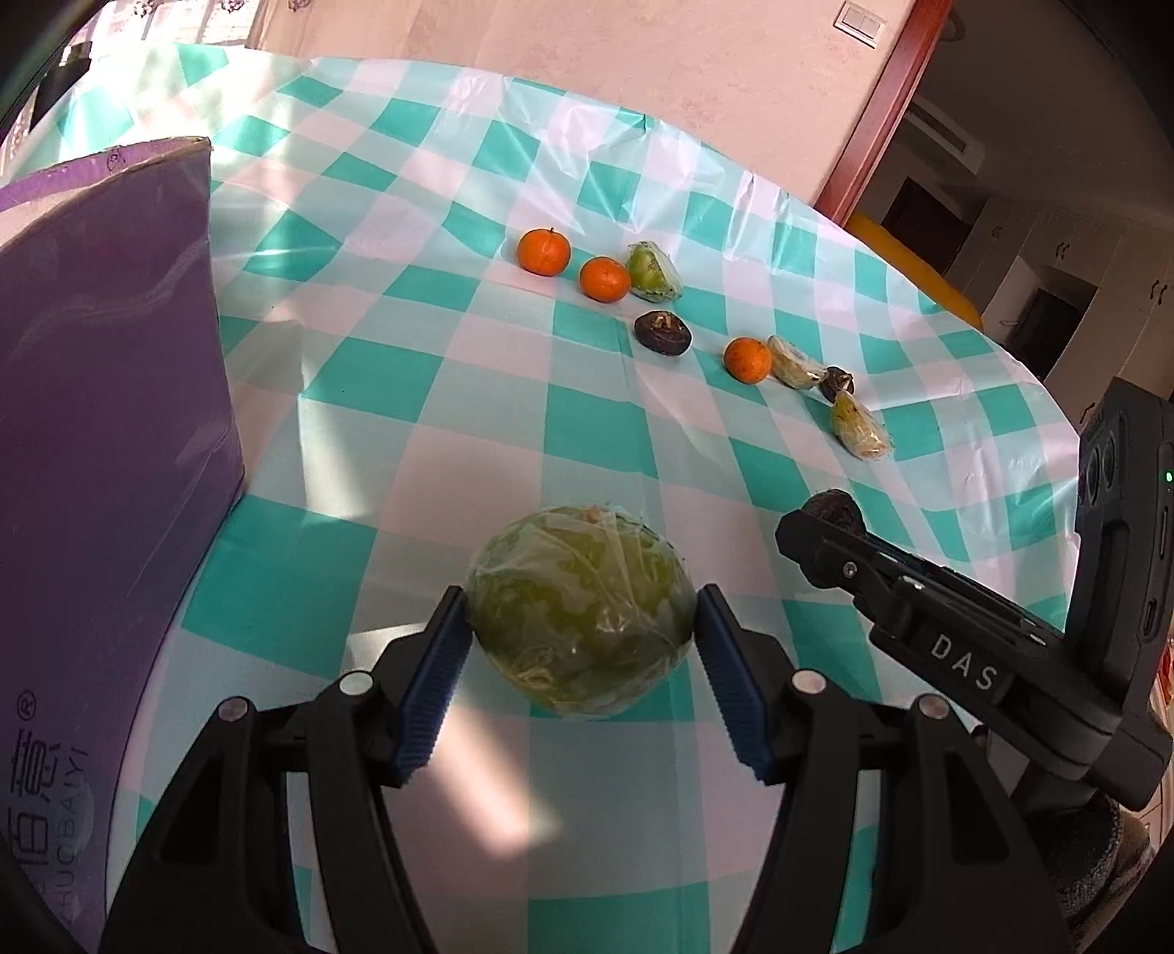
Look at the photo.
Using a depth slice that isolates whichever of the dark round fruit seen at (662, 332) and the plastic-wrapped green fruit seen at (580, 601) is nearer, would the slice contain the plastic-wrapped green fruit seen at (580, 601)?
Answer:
yes
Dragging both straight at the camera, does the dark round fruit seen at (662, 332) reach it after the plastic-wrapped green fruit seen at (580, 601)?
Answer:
yes
